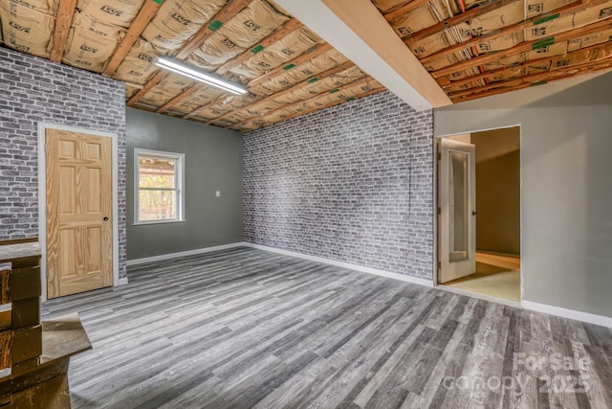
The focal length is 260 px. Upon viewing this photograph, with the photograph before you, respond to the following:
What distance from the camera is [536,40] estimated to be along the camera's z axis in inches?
113

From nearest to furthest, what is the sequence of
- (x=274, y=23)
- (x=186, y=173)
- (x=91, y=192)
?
1. (x=274, y=23)
2. (x=91, y=192)
3. (x=186, y=173)

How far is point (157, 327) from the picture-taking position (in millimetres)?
2707

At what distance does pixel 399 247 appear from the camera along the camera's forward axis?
14.0 feet

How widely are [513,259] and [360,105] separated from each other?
15.7 ft

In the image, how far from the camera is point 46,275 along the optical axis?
11.3ft

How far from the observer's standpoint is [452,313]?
9.93ft

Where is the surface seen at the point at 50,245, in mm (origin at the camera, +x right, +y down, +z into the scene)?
(-3435, 552, 3451)

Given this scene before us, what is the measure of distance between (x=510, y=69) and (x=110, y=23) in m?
4.96

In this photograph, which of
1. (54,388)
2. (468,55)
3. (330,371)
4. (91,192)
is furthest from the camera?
(91,192)

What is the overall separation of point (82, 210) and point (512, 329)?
559 cm

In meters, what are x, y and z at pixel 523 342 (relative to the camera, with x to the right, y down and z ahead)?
(2.06, 1.30, 2.43)

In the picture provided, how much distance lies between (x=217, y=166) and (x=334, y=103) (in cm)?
338

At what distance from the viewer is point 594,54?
315cm

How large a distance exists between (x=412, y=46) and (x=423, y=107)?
1.15 metres

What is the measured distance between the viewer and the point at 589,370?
204 centimetres

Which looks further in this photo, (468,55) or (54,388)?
(468,55)

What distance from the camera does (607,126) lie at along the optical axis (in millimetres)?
2738

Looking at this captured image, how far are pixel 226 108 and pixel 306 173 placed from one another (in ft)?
6.98

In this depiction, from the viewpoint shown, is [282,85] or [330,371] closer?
[330,371]

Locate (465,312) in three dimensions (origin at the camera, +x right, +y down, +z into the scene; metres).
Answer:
(1.89, 1.28, 3.05)

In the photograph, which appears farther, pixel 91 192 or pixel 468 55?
pixel 91 192

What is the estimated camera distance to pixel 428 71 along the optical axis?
3598 millimetres
